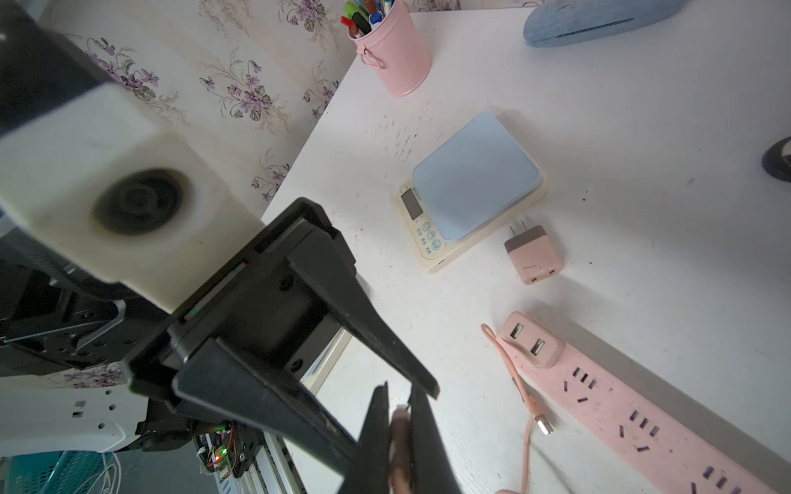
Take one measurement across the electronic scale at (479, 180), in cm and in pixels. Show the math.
Real size ≈ 13.0 cm
Edge pixels: (429, 155), (492, 231)
Size in pixels = sqrt((492 - 429)^2 + (231 - 155)^2) = 99 px
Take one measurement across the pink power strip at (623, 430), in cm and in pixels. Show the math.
Real size ≈ 4.3 cm
Edge pixels: (611, 448), (646, 400)
Size in pixels = sqrt((646 - 611)^2 + (448 - 400)^2) = 59 px
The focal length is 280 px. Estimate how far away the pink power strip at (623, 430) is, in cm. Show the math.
Depth = focal length * real size / size in pixels = 280 * 4.3 / 59 = 20.4 cm
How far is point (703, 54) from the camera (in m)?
0.277
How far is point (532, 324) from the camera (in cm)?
22.0
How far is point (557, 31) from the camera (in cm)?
34.3
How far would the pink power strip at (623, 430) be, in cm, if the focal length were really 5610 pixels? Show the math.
Depth = focal length * real size / size in pixels = 5610 * 4.3 / 59 = 408.9 cm
